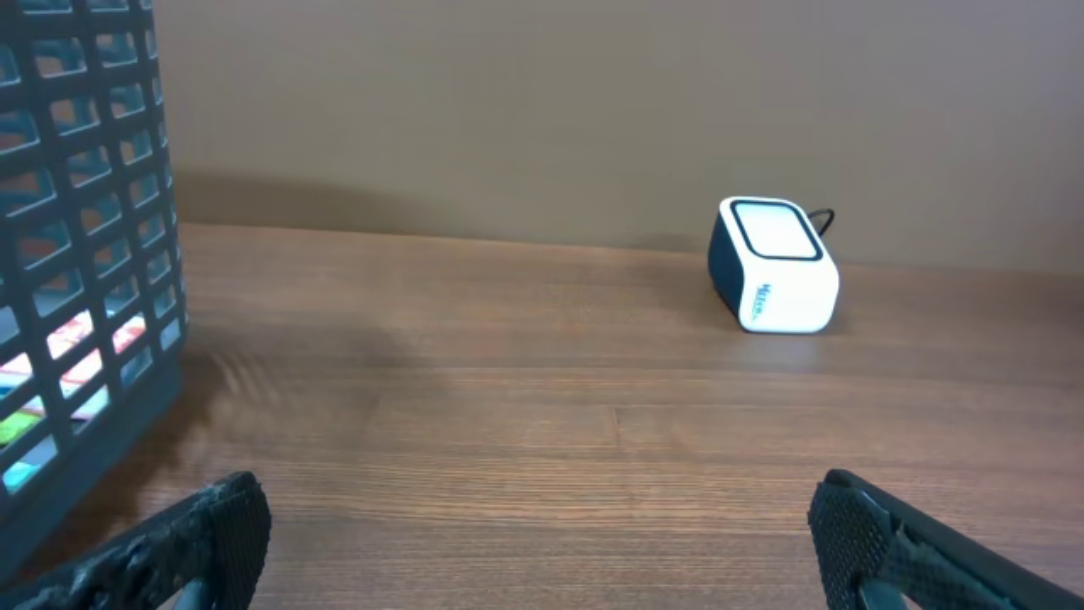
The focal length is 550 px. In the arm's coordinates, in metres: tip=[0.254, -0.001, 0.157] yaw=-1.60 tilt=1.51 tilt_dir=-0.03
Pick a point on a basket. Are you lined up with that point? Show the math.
Basket: at (92, 288)
Going straight down, the gripper lands: below the picture
Error right in the picture ≈ -0.213 m
Error up in the picture ≈ 0.164 m
Picture right, in the arm's axes = (cos(yaw), sin(yaw)) = (cos(-1.60), sin(-1.60)) = (-0.029, -1.000)
Picture up, in the arm's axes = (-sin(yaw), cos(yaw)) = (1.000, -0.029)
Move = error right × picture right + error up × picture up = -0.213 × (-0.029, -1.000) + 0.164 × (1.000, -0.029) = (0.170, 0.208) m
Goal = tip + move = (0.254, -0.001) + (0.170, 0.208) = (0.424, 0.207) m
Length of the move = √(0.170² + 0.208²) = 0.269 m
Lined up (within 0.02 m)? 0.269 ≥ 0.02, so no
